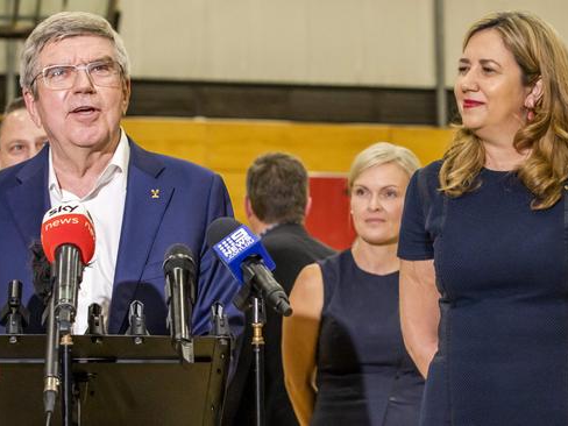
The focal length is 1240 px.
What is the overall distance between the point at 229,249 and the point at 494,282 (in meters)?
0.66

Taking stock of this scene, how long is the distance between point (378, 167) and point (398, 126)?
660 cm

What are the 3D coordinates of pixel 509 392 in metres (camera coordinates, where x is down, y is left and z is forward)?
(0.41, -0.52, 2.87)

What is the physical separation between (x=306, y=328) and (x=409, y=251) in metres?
1.30

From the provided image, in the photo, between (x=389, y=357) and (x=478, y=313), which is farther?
(x=389, y=357)

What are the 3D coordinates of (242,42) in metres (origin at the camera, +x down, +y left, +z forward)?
(-1.56, 0.38, 11.37)

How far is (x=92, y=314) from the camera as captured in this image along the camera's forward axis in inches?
107

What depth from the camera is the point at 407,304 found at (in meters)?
3.24

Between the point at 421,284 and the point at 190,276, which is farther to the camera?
the point at 421,284

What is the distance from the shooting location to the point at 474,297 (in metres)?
2.93

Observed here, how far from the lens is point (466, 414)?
9.55 ft

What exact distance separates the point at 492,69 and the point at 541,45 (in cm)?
13

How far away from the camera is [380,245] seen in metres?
4.44

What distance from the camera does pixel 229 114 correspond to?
11148 millimetres

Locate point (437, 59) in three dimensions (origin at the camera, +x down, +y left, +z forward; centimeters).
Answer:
(-143, -143, 1163)

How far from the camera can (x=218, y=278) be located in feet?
10.5

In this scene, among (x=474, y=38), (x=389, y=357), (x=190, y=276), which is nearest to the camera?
(x=190, y=276)

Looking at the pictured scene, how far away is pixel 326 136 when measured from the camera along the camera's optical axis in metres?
10.7

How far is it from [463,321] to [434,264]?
0.18m

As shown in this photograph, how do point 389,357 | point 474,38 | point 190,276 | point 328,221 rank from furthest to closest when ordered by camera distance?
point 328,221, point 389,357, point 474,38, point 190,276

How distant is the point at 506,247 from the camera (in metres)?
2.90

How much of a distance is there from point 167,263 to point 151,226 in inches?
25.7

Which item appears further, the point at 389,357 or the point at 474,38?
the point at 389,357
